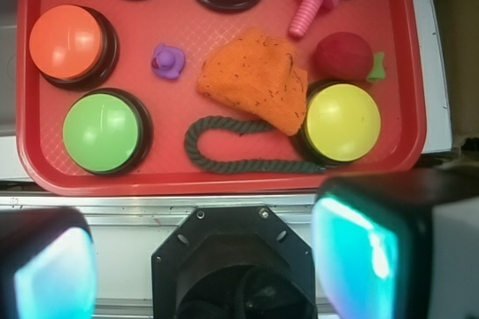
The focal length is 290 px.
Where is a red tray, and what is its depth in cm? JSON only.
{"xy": [170, 18], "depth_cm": 29.6}
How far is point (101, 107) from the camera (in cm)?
26.1
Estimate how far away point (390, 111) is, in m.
0.294
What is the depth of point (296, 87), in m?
0.265
